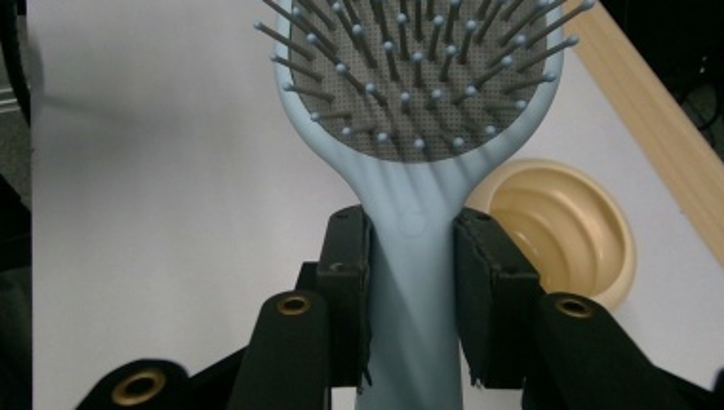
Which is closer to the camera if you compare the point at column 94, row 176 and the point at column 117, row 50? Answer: the point at column 94, row 176
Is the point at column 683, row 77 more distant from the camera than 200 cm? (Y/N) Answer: N
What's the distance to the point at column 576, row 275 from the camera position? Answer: around 25.9 cm
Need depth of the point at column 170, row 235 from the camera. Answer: around 30.9 cm
